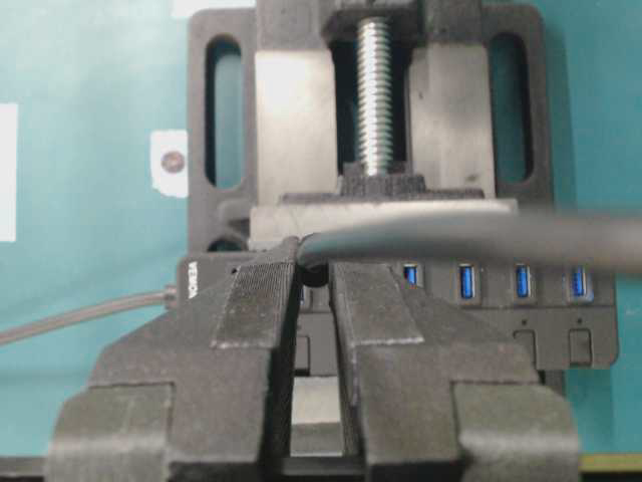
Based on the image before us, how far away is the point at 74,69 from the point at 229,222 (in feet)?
0.340

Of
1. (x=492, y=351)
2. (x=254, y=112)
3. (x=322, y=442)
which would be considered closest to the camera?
(x=492, y=351)

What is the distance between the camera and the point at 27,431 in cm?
28.3

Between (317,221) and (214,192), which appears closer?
(317,221)

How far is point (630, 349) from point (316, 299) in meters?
0.154

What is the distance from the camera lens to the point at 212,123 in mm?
298

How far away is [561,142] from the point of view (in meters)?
0.300

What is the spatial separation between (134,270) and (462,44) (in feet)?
0.566

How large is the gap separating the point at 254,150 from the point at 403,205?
7.8cm

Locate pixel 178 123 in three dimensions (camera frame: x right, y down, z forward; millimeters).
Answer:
(-64, -58, 298)

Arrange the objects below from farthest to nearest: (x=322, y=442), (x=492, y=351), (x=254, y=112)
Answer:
(x=254, y=112) → (x=322, y=442) → (x=492, y=351)

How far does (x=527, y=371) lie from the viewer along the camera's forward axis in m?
0.088

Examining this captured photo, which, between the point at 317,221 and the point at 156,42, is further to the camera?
the point at 156,42

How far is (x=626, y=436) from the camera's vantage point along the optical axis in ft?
0.946

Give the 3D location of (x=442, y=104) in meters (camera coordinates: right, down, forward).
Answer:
(0.052, -0.060, 0.270)

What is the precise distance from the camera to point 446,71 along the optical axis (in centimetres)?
27.2

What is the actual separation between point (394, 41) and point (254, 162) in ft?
0.262

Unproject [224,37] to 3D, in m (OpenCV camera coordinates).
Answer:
(-0.042, -0.096, 0.297)

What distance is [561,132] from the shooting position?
0.300 m

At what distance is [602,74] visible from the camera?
0.303 m

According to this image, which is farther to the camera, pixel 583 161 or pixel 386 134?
pixel 583 161

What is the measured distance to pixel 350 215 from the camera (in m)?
0.240

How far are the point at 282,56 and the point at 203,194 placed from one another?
2.67 inches
